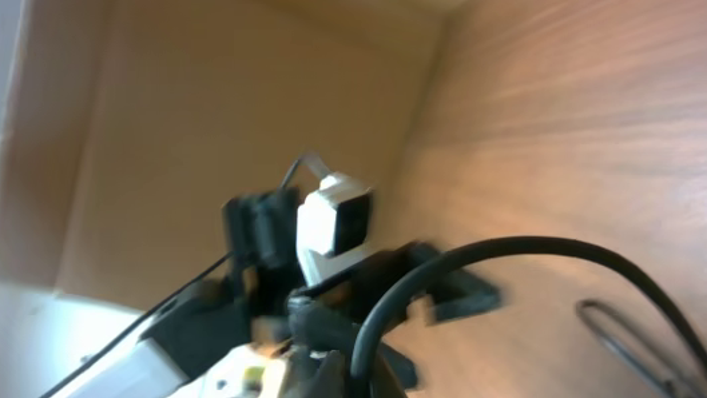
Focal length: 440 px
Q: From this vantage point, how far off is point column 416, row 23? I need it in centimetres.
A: Somewhere near 87.4 centimetres.
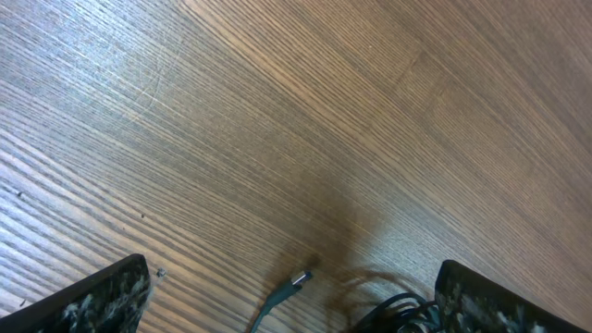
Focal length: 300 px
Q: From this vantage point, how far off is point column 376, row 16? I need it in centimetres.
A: Somewhere near 22.8 centimetres.
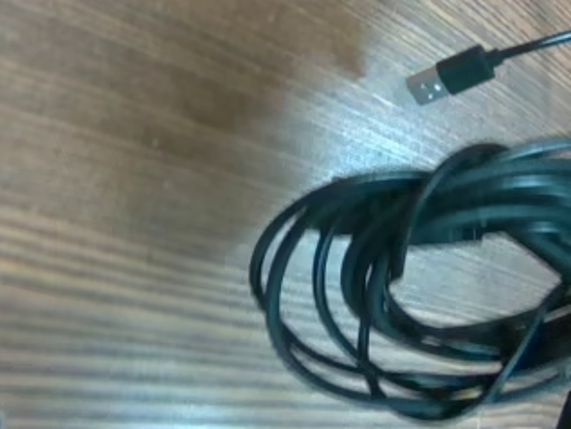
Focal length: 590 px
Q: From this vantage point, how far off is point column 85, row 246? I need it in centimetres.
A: Somewhere near 18.7 centimetres.
